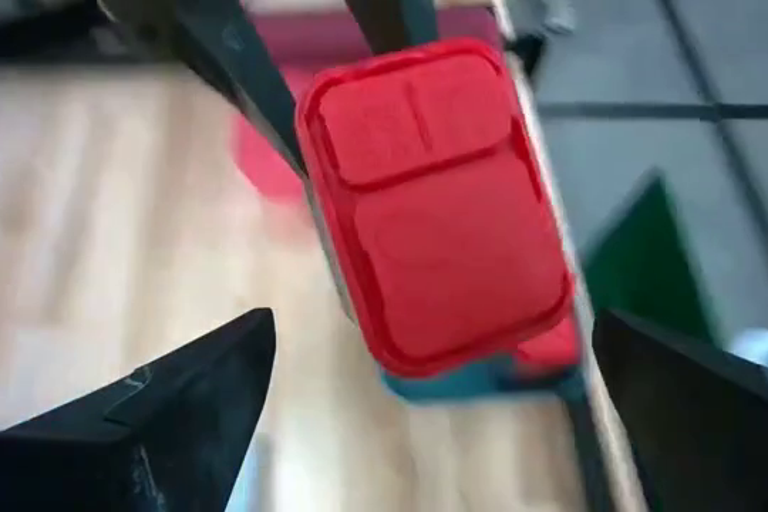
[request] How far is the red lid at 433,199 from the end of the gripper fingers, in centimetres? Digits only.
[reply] 3.5
